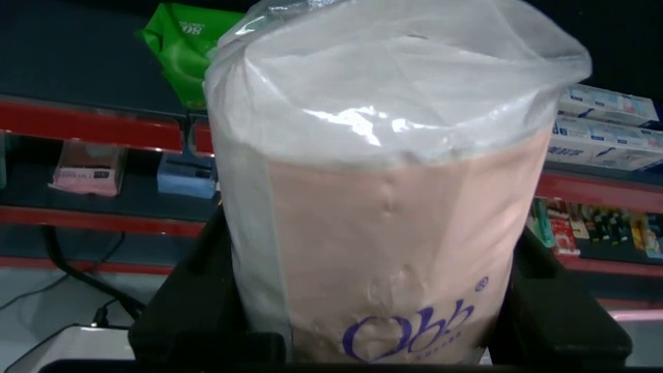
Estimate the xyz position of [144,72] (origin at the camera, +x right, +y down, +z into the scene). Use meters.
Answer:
(-0.213, -0.131, 0.387)

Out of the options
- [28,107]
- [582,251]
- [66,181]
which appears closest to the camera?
[28,107]

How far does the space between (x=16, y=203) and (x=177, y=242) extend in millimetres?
449

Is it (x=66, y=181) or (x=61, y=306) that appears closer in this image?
(x=66, y=181)

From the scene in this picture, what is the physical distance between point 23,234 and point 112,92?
0.94 m

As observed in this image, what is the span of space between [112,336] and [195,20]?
850mm

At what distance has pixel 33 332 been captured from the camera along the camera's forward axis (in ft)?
3.27

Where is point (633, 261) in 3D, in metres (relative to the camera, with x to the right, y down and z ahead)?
(0.826, 0.206, 0.919)

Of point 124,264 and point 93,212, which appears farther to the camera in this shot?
point 124,264

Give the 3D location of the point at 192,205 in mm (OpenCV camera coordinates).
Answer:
(-308, 44, 755)

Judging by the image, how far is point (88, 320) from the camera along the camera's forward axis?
103.2cm

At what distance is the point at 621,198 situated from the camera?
19.26 inches

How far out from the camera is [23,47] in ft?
1.21

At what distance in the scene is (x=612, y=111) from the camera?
44.2 cm

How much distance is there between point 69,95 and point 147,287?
903 millimetres

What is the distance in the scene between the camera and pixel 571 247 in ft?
2.92

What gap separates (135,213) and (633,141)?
861mm

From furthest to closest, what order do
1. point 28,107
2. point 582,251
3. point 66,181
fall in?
point 582,251 > point 66,181 > point 28,107

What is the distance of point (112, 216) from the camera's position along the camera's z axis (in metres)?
0.71

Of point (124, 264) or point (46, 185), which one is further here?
point (124, 264)

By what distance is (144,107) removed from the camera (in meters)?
0.37

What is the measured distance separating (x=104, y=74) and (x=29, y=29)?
9.3 centimetres

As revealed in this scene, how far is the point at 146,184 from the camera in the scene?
2.445 feet
